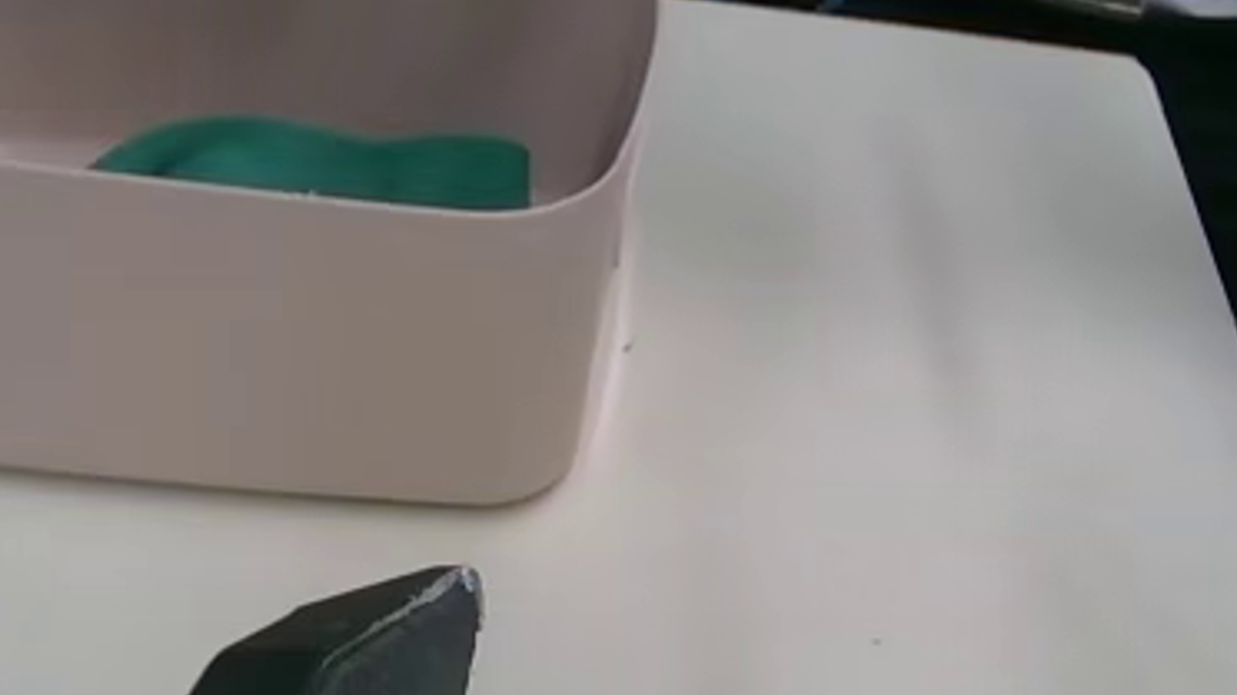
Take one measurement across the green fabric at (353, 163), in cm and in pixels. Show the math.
True span ≈ 11.4 cm
Edge pixels: (126, 144), (530, 178)
Span in the image = √((530 − 126)² + (178 − 144)²) = 405 px
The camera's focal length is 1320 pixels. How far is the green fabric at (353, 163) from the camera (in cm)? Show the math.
Depth = focal length × true span ÷ span in the image = 1320 × 11.4 ÷ 405 = 37.2 cm
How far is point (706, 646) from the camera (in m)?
0.324
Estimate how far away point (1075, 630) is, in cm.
33.9
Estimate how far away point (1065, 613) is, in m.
0.343
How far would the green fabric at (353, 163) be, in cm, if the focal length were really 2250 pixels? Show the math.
Depth = focal length × true span ÷ span in the image = 2250 × 11.4 ÷ 405 = 63.3 cm
